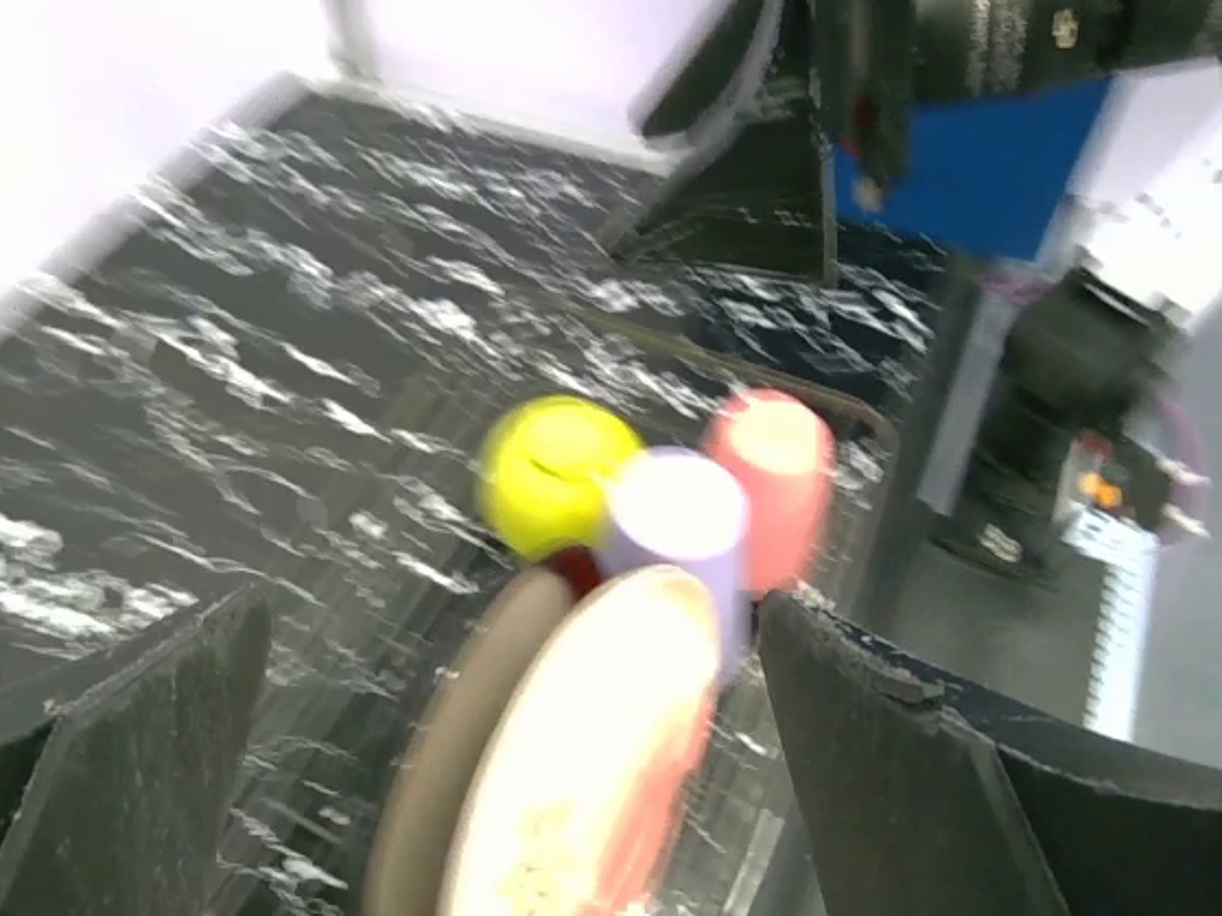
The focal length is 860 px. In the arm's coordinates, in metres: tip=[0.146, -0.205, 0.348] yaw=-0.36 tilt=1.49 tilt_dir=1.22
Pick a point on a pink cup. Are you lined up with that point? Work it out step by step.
Pink cup: pixel (768, 436)
Where the gripper would land if lowered straight down: (545, 867)
Offset right in the picture ≈ 0.115 m
Offset up in the picture ≈ 0.207 m
Picture right, in the arm's axes = (cos(yaw), sin(yaw)) = (cos(-0.36), sin(-0.36)) = (0.936, -0.352)
Picture up, in the arm's axes = (-sin(yaw), cos(yaw)) = (0.352, 0.936)
Move = offset right · picture right + offset up · picture up = 0.115 · (0.936, -0.352) + 0.207 · (0.352, 0.936) = (0.181, 0.153) m
Target = tip + move = (0.146, -0.205) + (0.181, 0.153) = (0.327, -0.052) m
Distance to move = √(0.181² + 0.153²) = 0.237 m
Lined up (within 0.02 m)? 0.237 ≥ 0.02, so no
